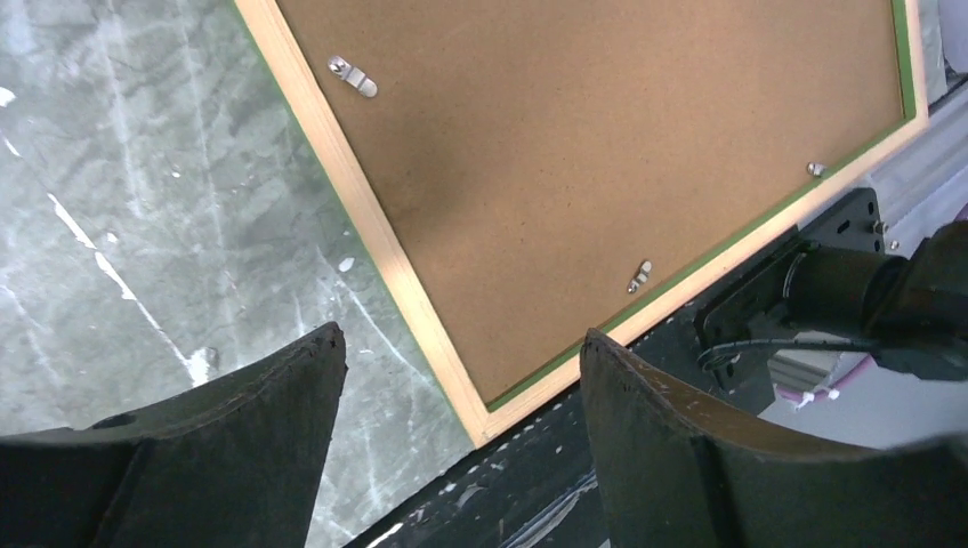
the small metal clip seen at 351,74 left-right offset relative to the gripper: 5.4cm left
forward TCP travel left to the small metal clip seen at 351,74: 12.6cm
